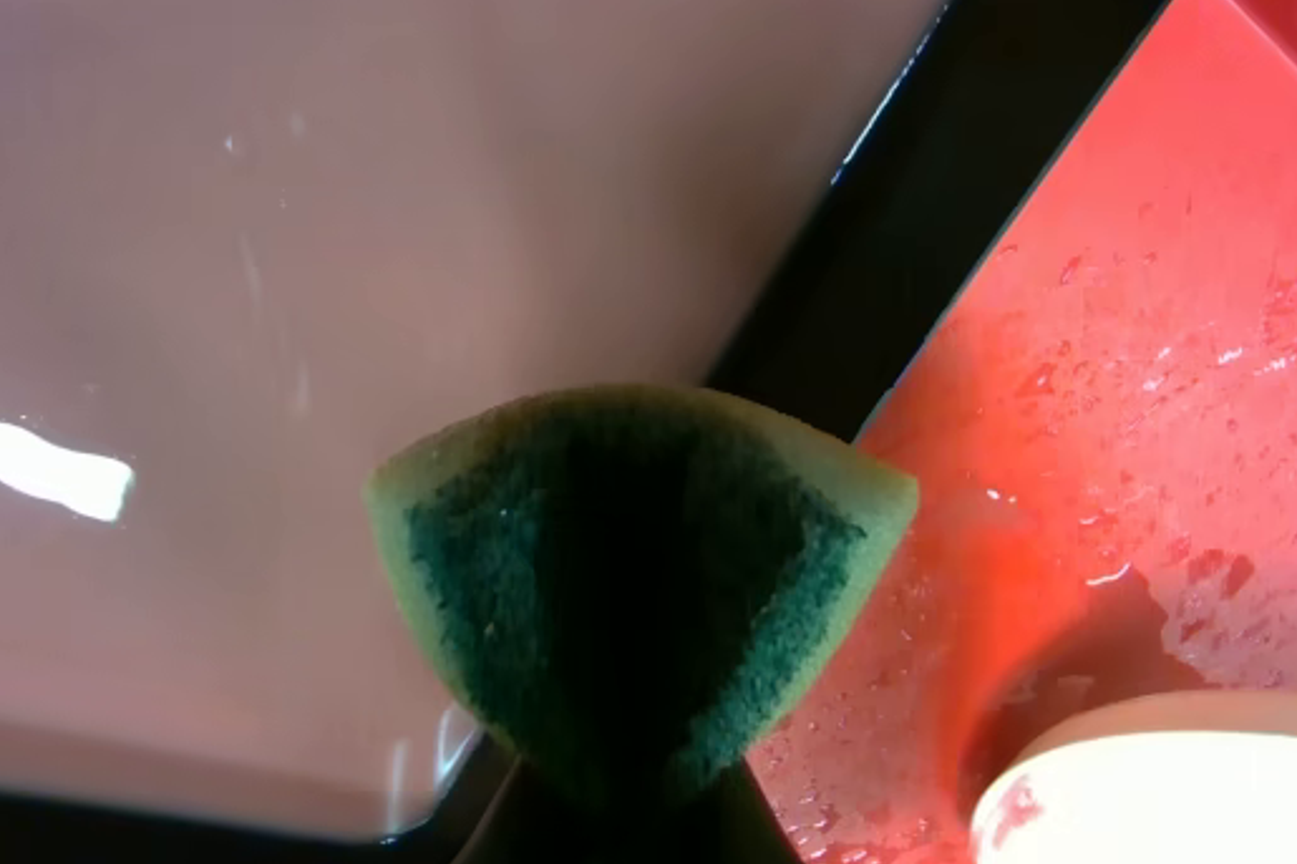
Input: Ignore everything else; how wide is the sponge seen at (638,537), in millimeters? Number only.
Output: 40
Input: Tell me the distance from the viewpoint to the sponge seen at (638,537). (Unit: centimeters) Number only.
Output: 7.5
